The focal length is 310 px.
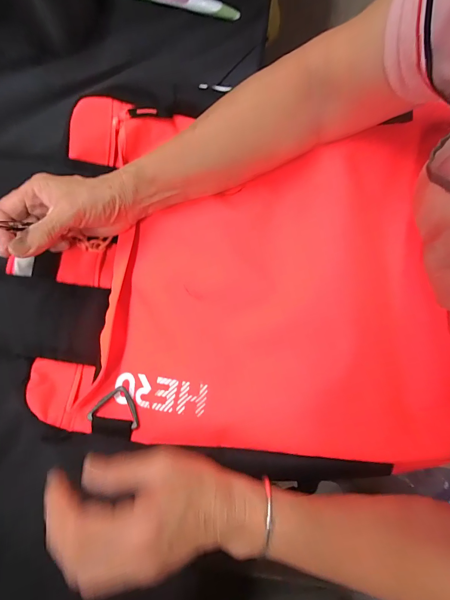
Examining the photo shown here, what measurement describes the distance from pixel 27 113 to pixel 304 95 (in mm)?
332

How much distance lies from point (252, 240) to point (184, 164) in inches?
4.06

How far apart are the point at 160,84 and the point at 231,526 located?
0.432 metres

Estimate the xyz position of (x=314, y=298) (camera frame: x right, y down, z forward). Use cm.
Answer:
(9.1, 0.0, 33.1)

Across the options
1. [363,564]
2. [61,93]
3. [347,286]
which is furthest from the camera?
[61,93]

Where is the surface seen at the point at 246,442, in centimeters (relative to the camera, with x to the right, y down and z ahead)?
(1.9, 13.9, 30.2)

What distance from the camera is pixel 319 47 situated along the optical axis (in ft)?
0.955

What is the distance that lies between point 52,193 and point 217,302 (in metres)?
0.186

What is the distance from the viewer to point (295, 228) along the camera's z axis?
13.46 inches

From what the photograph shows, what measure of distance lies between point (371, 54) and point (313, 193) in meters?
0.118

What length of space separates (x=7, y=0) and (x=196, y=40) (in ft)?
0.755

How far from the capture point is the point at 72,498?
0.205m

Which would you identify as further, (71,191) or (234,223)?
(234,223)

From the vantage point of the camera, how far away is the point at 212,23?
1.304 ft

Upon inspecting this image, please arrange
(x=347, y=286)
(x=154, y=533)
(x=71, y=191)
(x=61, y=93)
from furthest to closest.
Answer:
(x=61, y=93) → (x=347, y=286) → (x=71, y=191) → (x=154, y=533)

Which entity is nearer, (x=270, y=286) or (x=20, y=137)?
(x=270, y=286)

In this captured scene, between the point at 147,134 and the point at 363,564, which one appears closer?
the point at 363,564

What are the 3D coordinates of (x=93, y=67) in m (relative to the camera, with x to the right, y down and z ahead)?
(-0.165, -0.289, 0.390)

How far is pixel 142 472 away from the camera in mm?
232

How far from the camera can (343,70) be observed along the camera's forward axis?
282mm

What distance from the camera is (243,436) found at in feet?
0.990

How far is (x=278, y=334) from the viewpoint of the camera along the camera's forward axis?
1.078 feet

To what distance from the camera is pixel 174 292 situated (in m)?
0.335
